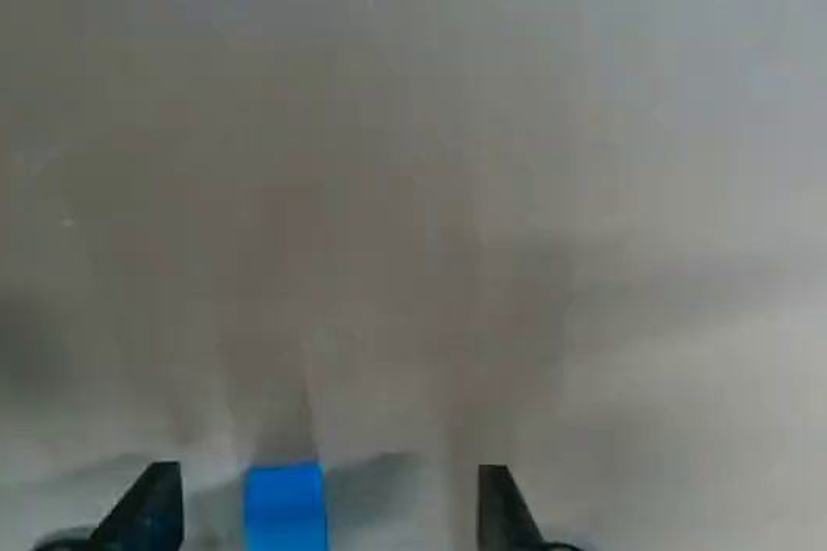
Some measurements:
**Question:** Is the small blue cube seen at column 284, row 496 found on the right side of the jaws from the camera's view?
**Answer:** no

